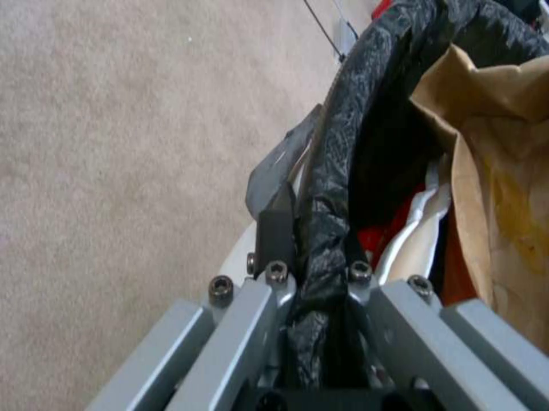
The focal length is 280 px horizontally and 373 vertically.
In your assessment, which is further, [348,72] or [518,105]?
[518,105]

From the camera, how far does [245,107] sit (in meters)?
0.773

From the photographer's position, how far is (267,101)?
0.850 meters

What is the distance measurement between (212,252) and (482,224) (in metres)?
0.485

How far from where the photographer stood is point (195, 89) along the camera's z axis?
0.676m

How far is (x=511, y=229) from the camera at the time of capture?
0.448 ft

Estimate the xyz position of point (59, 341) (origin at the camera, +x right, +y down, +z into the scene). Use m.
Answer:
(-0.290, 0.137, 0.368)

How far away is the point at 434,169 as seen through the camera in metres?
0.155

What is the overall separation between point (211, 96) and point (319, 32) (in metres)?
0.809

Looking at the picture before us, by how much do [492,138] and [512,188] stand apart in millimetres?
22

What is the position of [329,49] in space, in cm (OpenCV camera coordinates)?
(25.4, -54.8, 130.2)

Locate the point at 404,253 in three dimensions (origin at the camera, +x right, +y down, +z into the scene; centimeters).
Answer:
(6.0, 1.7, 12.8)

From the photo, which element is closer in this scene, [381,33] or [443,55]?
[381,33]

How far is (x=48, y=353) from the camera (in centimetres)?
35.7

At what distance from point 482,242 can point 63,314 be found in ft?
1.560

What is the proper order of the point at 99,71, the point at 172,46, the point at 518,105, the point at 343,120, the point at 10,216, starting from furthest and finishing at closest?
1. the point at 172,46
2. the point at 99,71
3. the point at 10,216
4. the point at 518,105
5. the point at 343,120

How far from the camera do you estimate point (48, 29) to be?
49.1cm

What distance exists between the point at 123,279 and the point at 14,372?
146 mm

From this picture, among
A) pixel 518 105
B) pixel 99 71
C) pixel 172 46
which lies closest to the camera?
pixel 518 105

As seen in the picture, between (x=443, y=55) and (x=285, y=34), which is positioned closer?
(x=443, y=55)

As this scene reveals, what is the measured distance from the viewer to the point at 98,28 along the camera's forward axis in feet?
1.822

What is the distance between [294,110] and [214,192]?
0.436 meters

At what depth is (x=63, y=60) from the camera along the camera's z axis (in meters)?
0.490
